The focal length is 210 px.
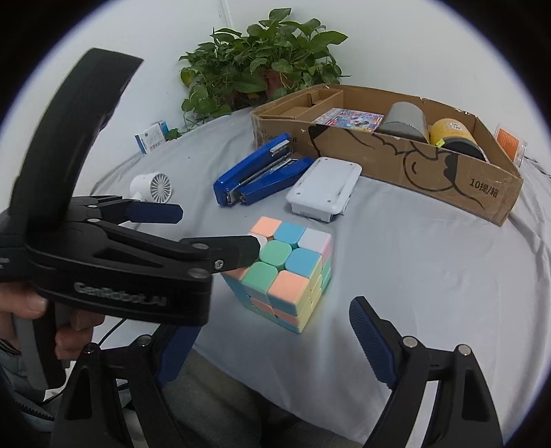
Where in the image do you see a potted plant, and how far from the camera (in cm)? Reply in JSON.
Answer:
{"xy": [261, 69], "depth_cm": 49.3}

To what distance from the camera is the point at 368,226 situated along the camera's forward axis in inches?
8.23

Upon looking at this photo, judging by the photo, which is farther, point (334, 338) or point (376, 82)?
point (376, 82)

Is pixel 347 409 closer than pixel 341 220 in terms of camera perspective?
Yes

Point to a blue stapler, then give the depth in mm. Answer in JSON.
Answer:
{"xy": [261, 175], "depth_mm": 257}

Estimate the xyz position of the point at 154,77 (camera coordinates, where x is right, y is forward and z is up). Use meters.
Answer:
(-0.417, 0.473, 0.544)

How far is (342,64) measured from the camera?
1.673ft

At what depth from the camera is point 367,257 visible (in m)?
0.184

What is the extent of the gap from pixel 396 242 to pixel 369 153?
0.131 metres

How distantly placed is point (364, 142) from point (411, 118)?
8.5 cm

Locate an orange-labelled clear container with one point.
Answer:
[511,143]

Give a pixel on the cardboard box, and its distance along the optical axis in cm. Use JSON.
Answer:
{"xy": [430, 179], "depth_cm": 21.7}

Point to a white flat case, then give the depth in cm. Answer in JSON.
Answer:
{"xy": [323, 190], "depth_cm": 23.0}

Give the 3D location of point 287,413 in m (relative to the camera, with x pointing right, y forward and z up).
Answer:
(0.008, 0.107, -0.121)

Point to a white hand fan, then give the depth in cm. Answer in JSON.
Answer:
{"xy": [151, 186], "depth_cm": 28.0}

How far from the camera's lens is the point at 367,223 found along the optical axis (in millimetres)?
212

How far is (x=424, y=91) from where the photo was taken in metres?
0.426

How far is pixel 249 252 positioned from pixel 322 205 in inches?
4.88

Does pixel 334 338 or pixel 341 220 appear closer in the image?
pixel 334 338

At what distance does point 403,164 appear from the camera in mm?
228

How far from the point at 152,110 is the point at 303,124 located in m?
0.593

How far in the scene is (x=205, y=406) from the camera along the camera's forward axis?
0.377 feet

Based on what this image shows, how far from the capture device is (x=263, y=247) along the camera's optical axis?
134mm
